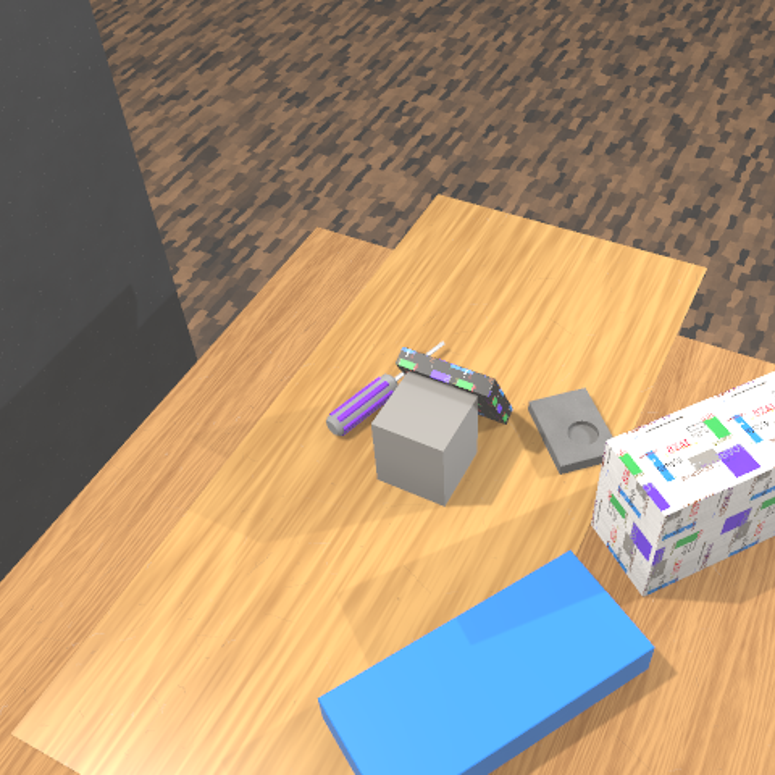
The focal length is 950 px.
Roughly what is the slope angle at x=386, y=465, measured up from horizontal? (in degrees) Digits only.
90
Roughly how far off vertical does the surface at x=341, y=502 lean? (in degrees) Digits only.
90
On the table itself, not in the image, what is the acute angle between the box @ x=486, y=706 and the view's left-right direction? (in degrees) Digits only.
31
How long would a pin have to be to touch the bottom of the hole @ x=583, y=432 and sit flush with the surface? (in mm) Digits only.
5
